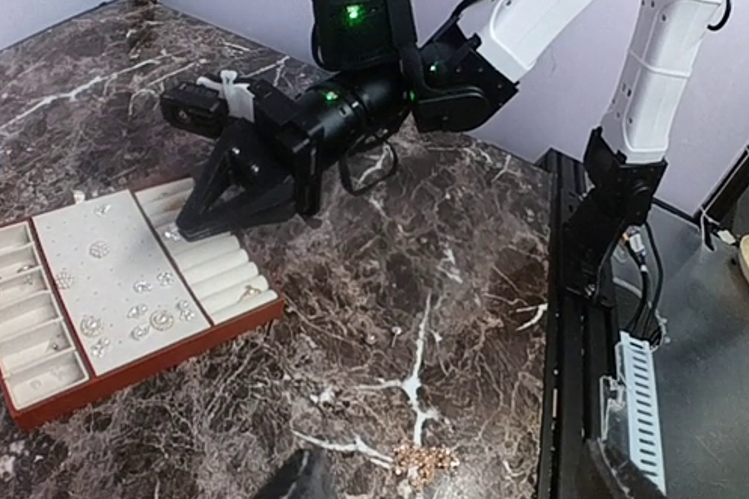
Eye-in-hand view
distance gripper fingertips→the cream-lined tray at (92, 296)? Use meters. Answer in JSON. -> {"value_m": 0.310}
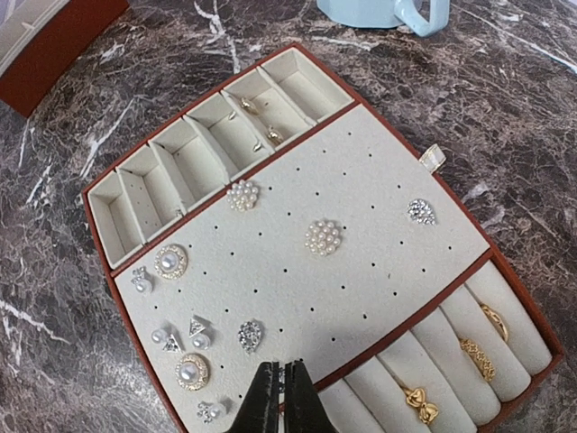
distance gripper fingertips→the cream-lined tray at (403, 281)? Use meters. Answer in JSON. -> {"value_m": 0.056}
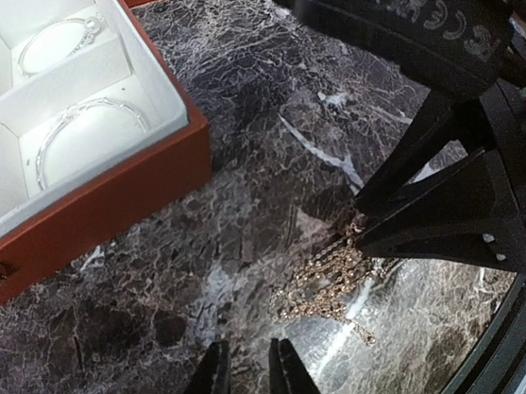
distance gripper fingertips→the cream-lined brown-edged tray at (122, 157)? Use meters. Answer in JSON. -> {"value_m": 0.076}
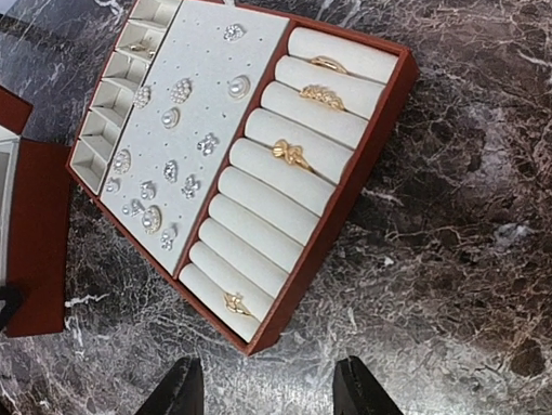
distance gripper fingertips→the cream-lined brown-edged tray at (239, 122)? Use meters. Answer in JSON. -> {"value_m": 0.120}
